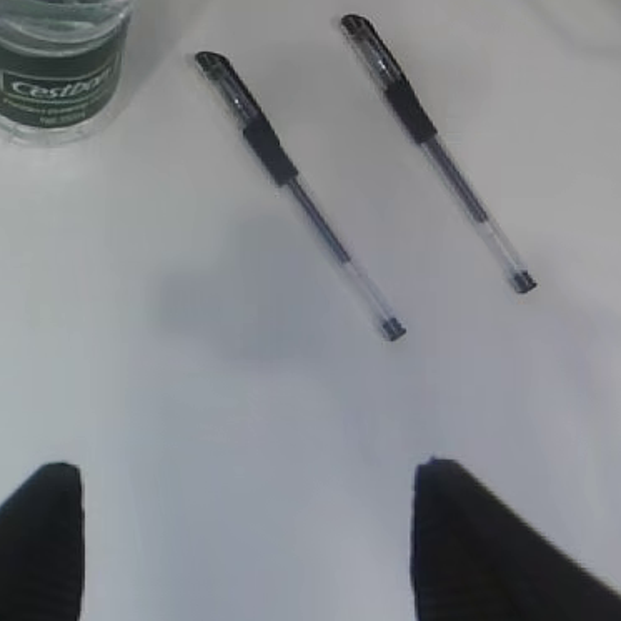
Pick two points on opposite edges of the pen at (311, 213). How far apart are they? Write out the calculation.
Real span ≈ 15.0 cm
Endpoints: (205, 51), (394, 340)
Apparent span = √((394 − 205)² + (340 − 51)²) = 345 px
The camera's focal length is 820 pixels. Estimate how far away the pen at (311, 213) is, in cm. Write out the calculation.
Depth = focal length × real span / apparent span = 820 × 15.0 / 345 = 35.7 cm
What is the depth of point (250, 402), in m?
0.333
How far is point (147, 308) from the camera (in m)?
0.332
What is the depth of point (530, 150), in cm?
38.9
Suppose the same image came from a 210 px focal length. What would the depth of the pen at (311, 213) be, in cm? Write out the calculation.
Depth = focal length × real span / apparent span = 210 × 15.0 / 345 = 9.1 cm
